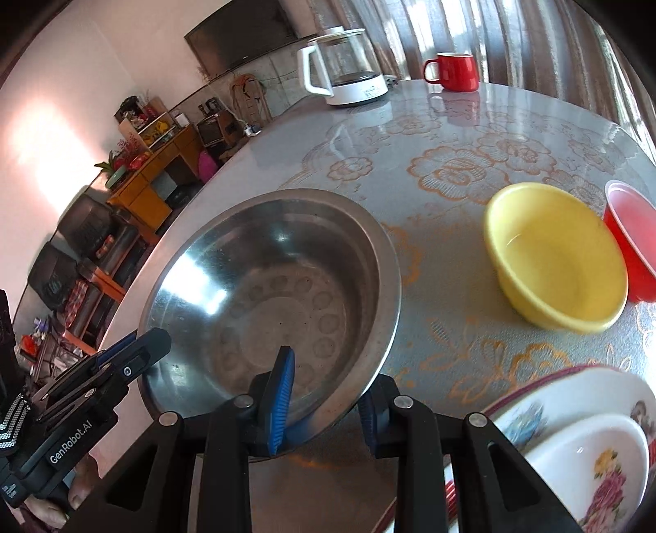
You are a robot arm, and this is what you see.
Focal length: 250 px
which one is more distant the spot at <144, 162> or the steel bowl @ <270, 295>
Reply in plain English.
Probably the spot at <144, 162>.
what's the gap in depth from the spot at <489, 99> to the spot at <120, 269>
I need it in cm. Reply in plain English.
The spot at <120, 269> is farther by 161.2 cm.
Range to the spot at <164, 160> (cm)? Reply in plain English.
200.0 cm or so.
